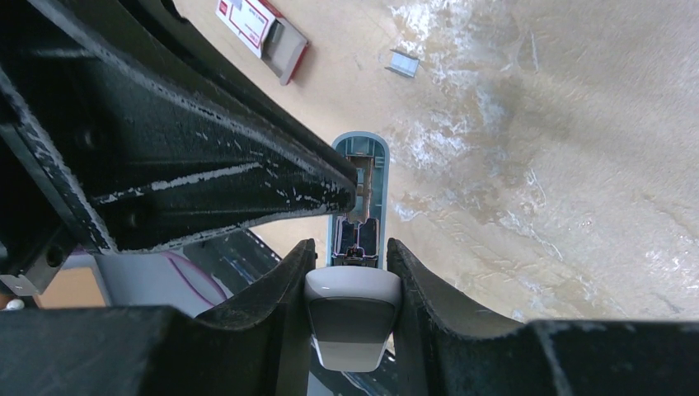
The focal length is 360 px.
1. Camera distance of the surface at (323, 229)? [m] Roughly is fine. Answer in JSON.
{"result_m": 0.35}
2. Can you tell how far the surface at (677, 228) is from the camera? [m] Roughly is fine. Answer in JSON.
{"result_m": 0.19}
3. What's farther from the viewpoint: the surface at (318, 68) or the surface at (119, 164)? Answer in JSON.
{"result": "surface at (318, 68)"}
